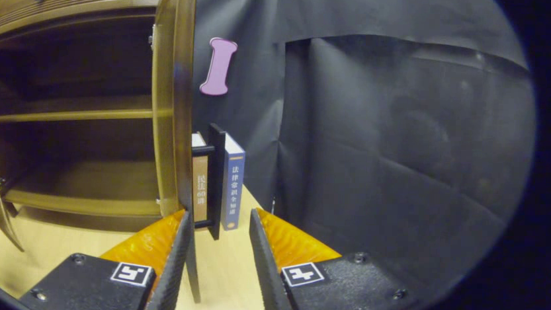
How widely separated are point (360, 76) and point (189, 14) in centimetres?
67.9

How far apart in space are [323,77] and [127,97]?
27.21 inches

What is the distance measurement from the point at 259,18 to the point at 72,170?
1247 millimetres

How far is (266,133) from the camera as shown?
124.0 centimetres

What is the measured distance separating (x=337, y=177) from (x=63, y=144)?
1055 mm

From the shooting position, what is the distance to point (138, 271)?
0.197ft

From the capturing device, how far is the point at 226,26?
34.74 inches

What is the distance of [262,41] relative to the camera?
1.027 m

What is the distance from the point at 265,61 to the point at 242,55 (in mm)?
145

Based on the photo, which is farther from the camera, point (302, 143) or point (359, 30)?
point (302, 143)

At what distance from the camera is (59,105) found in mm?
283

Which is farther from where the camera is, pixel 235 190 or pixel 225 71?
pixel 225 71

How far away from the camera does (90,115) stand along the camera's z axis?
0.264 m

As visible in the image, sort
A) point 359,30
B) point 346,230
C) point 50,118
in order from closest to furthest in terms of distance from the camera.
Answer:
point 50,118
point 359,30
point 346,230

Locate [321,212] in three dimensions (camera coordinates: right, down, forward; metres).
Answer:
(0.208, 0.281, 0.881)

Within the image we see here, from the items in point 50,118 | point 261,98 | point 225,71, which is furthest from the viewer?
point 261,98

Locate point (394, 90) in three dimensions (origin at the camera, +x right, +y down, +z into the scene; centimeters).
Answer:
(38.2, -20.1, 55.3)

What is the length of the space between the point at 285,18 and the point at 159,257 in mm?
1194

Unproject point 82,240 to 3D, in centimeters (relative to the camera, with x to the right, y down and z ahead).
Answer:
(-49.1, 30.4, 35.3)

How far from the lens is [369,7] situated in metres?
0.496

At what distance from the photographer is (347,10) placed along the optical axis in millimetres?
568

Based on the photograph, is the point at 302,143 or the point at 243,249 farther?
the point at 302,143

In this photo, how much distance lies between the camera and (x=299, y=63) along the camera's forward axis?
96.4 centimetres
